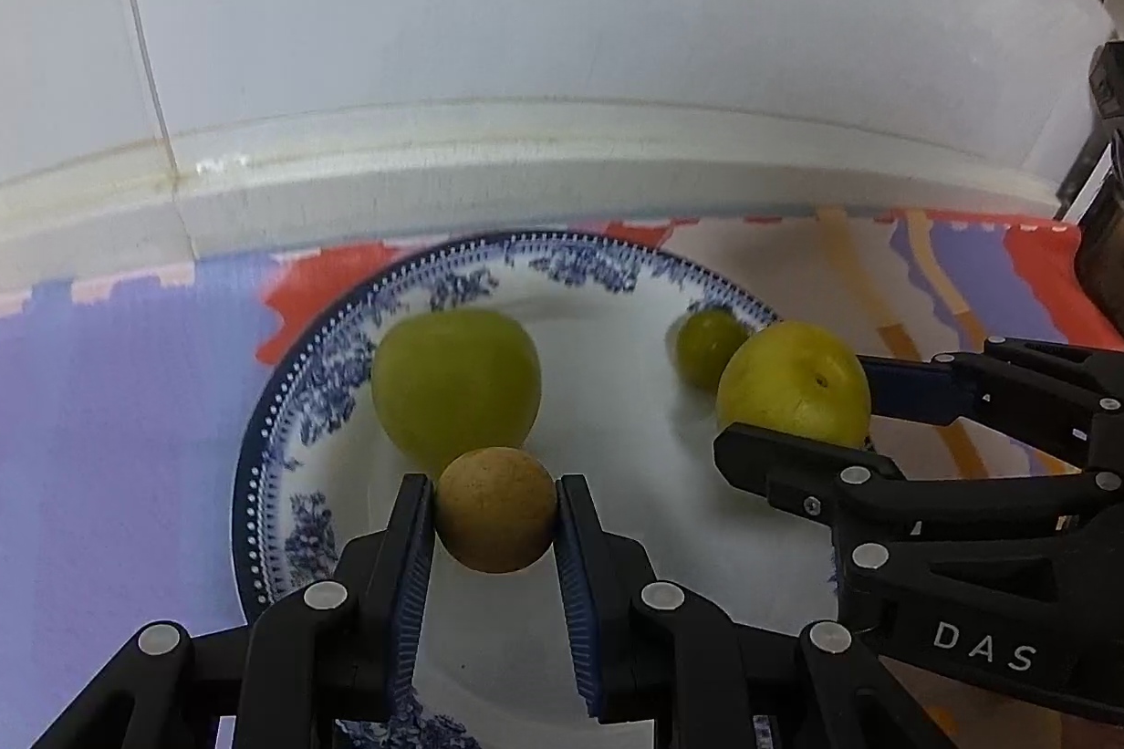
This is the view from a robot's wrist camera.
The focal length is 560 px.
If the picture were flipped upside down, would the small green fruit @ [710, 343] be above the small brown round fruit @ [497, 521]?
no
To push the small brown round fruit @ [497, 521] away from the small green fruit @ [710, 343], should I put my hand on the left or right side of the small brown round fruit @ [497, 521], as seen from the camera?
right
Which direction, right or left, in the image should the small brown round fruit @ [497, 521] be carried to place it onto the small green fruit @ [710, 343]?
right
